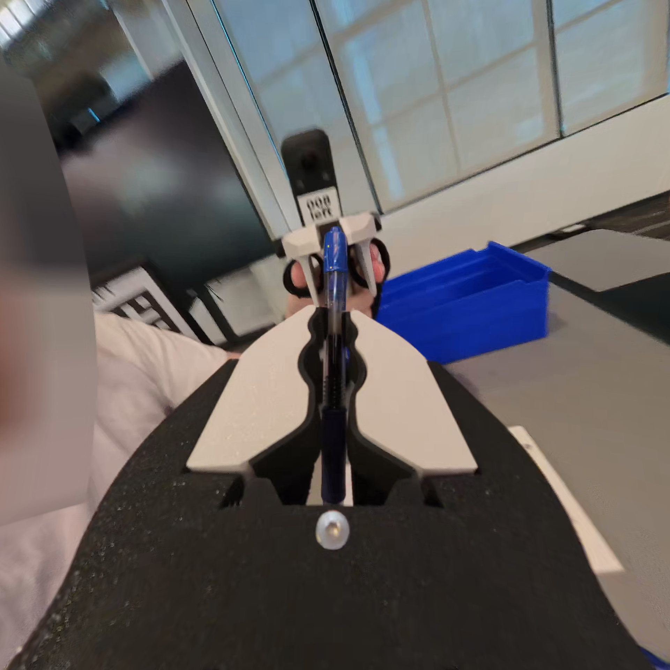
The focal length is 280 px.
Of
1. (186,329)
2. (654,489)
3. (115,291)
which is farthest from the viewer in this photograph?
(186,329)

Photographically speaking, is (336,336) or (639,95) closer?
(336,336)

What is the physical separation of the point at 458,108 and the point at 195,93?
208.4 cm

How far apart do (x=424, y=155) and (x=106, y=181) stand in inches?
94.25

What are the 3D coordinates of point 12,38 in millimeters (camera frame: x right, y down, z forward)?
(-2078, -1912, 1811)

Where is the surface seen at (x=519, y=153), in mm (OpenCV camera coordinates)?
(1586, -1562, 2417)

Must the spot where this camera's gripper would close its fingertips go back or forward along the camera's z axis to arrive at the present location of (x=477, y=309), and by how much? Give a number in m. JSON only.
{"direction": "forward", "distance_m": 0.238}

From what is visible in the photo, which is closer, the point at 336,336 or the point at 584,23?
the point at 336,336

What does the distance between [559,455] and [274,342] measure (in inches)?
11.59

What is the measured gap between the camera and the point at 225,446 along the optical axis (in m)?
0.066

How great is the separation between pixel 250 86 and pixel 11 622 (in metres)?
3.260

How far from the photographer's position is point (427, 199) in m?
2.594

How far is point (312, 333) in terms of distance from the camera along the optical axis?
0.108 m

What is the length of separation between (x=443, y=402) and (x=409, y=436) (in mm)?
17

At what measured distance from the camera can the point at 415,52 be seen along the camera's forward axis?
7.278 feet

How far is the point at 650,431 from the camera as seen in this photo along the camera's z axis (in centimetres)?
24.3

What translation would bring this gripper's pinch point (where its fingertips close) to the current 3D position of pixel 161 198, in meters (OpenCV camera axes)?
(-0.972, -0.756, 1.430)

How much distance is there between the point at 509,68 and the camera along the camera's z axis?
86.28 inches

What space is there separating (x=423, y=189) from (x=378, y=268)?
2.841m

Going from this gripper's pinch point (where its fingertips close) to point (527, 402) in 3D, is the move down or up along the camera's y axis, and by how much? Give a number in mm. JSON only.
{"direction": "down", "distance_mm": 87}

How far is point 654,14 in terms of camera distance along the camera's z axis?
1967mm

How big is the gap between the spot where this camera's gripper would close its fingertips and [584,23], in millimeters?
3444

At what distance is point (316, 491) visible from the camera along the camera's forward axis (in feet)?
1.091

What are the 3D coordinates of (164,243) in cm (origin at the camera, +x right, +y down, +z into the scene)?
(-102.0, -54.7, 167.9)

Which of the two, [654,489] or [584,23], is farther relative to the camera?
[584,23]

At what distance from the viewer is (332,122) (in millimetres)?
2468

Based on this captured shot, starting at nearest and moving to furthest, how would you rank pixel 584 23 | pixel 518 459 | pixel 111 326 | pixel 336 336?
pixel 518 459, pixel 336 336, pixel 111 326, pixel 584 23
